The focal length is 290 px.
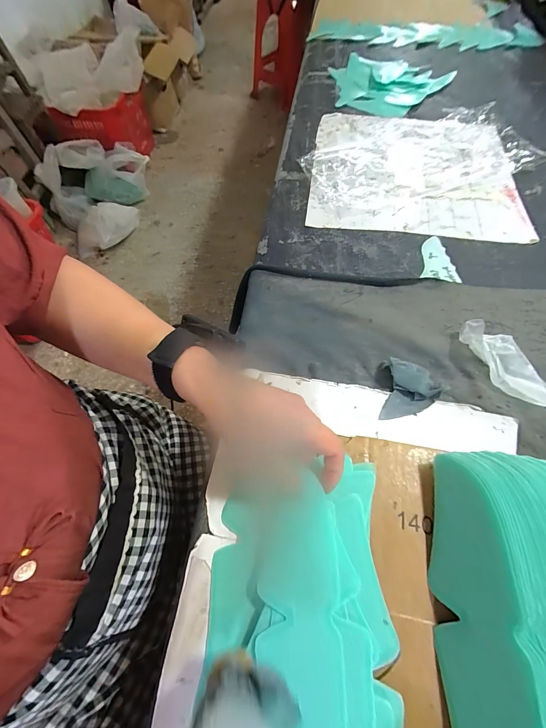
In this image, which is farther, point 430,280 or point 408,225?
point 408,225

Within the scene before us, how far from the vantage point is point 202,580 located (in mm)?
257

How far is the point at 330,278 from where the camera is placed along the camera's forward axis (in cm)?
39.7

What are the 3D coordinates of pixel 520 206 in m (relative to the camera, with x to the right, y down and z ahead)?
(0.384, -0.245, 0.456)

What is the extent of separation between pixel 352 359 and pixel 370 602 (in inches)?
8.94

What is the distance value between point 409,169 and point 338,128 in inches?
6.74

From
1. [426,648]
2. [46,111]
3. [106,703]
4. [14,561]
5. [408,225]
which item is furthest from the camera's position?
[46,111]

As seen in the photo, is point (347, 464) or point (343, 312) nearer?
point (347, 464)

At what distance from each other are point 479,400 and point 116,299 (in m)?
0.39

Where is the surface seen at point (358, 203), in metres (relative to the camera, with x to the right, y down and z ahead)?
(0.132, -0.247, 0.452)

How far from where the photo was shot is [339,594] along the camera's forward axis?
0.771ft

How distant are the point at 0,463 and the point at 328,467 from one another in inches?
8.88

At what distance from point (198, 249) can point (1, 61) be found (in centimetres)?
105.9

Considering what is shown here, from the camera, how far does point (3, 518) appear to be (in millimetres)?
170

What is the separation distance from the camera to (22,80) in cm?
133.3

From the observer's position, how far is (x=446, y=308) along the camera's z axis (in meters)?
0.37

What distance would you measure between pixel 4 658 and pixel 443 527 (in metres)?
0.34

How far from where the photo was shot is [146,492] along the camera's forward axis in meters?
0.32

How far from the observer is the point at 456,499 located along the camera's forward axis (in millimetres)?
255

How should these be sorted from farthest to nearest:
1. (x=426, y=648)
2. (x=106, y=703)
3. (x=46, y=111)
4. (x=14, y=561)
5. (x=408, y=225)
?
1. (x=46, y=111)
2. (x=408, y=225)
3. (x=106, y=703)
4. (x=426, y=648)
5. (x=14, y=561)

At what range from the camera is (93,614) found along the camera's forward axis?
25.8 cm

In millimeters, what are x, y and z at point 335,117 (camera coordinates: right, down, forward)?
(120, -473, 565)

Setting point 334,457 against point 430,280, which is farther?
point 430,280
